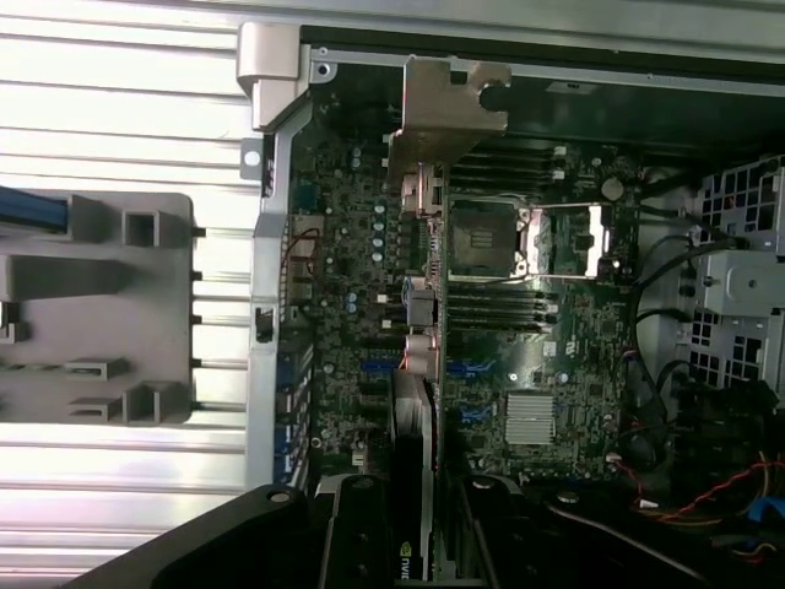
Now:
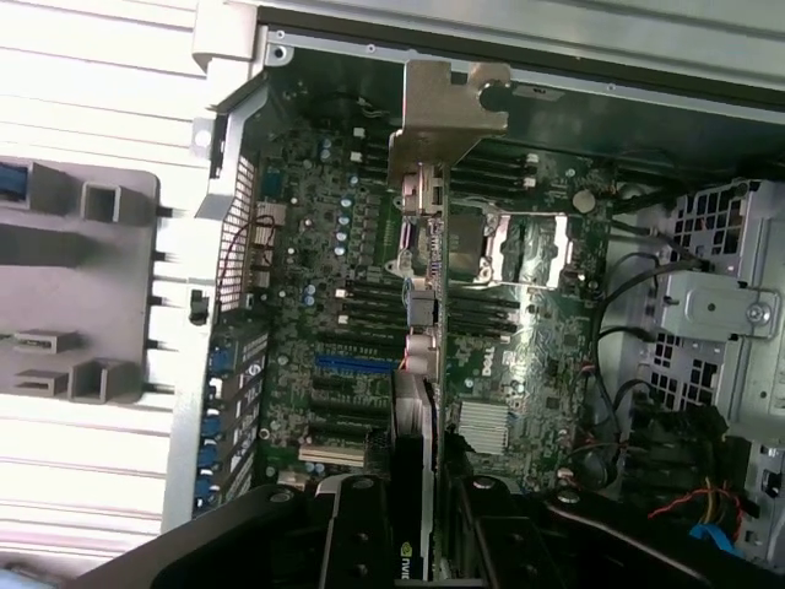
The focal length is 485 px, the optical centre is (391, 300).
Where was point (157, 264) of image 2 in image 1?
[195, 284]
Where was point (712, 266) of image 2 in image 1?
[747, 244]
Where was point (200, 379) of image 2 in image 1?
[271, 395]
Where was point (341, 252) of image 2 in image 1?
[379, 257]
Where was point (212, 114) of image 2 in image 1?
[260, 134]
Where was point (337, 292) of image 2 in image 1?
[379, 298]
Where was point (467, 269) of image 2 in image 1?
[503, 264]
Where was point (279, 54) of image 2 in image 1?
[322, 71]
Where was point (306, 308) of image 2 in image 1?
[347, 316]
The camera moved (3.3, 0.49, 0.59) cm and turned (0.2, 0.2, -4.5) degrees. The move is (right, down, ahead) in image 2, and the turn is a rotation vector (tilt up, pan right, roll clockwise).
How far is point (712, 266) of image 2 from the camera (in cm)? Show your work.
Same point in image 1: (747, 244)
Lens distortion: small
Without the rotation = (747, 244) rotated by (-0.2, -0.2, 4.5) degrees = (748, 274)
Shift in x = 748 − 712 = 36 px
Pixels from centre = 748 − 391 = 357 px
Depth = (focal length × move right − pixels from centre × move ahead) ÷ shift = (485 × 3.3 − 357 × 0.59) ÷ 36 = (1600.5 − 210.63) ÷ 36 = 1389.87 ÷ 36 = 38.6 cm
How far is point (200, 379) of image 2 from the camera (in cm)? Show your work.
Same point in image 1: (271, 395)
Lens distortion: small
Without the rotation = (271, 395) rotated by (-0.2, -0.2, 4.5) degrees = (262, 387)
Shift in x = 262 − 200 = 62 px
Pixels from centre = 262 − 391 = -129 px
Depth = (focal length × move right − pixels from centre × move ahead) ÷ shift = (485 × 3.3 − (-129) × 0.59) ÷ 62 = (1600.5 − (-76.11)) ÷ 62 = 1676.61 ÷ 62 = 27.0 cm
